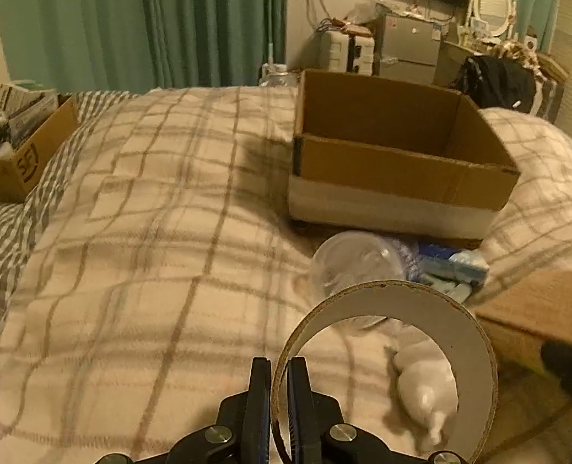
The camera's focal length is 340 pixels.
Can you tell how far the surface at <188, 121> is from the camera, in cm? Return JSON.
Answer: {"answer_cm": 39.6}
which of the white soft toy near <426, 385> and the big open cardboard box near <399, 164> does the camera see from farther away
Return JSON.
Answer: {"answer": "big open cardboard box"}
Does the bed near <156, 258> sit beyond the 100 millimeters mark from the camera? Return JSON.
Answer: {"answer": true}
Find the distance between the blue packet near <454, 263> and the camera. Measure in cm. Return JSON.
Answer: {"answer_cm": 27.5}
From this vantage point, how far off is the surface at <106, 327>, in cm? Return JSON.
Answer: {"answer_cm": 15.9}
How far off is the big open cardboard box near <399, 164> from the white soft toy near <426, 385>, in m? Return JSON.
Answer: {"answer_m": 0.178}
